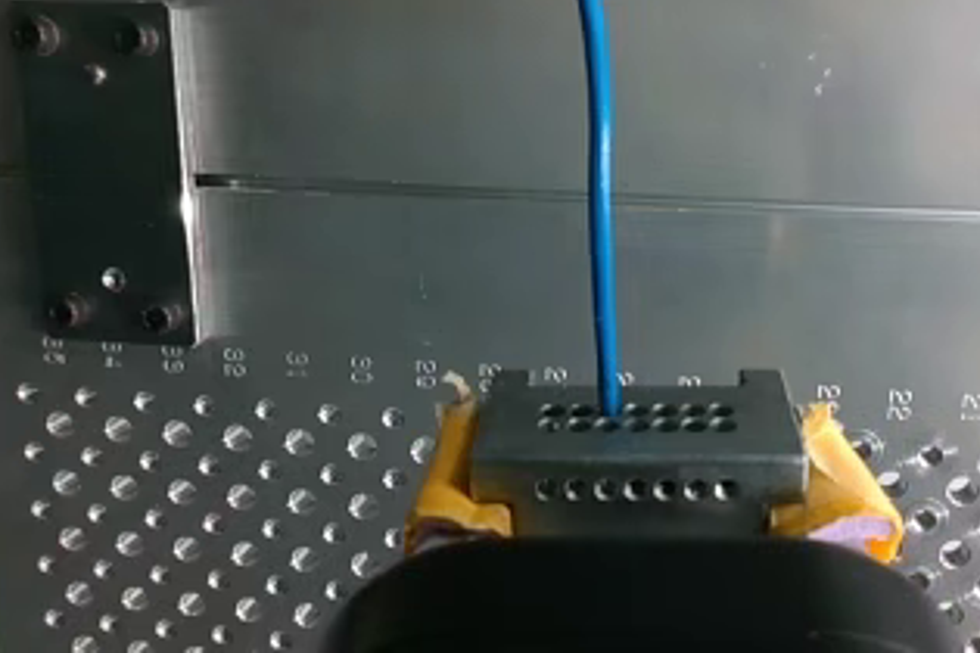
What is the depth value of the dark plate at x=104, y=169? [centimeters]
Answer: 27.5 cm
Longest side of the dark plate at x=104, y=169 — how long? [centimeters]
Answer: 9.9 cm
